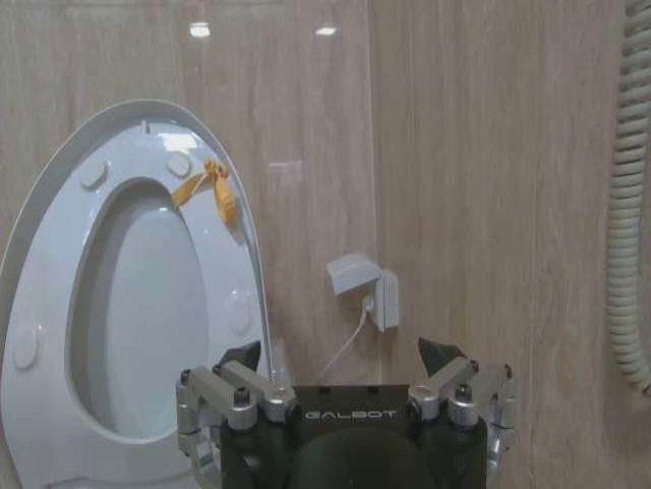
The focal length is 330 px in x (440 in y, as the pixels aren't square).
Could you check which is nearer to the camera, the raised lid at pixel <133, 306> or the point at <190, 43>?
Answer: the raised lid at pixel <133, 306>
Tell me how far it is between the raised lid at pixel <133, 306> and the point at <333, 379>. (Unit: mm) Spell it out.
Answer: four hundred fifty-eight millimetres
Guess how far the point at <198, 26> is from the lens. (Unit: mm) Spell it out.
Answer: seven hundred twenty-five millimetres
Compute the depth of the point at <333, 379> in camera coordinates. (Unit: mm) Spell it out.
Answer: seven hundred ninety-one millimetres
Range to the point at <555, 151>, in mm? Spell it out.
Answer: two hundred ninety-four millimetres
Determine whether the point at <208, 302> is positioned farther from the camera than the point at <183, 85>. Answer yes or no.
Answer: no
Distance of the point at <339, 337> from camera < 500 millimetres? Answer yes or no.
Answer: no
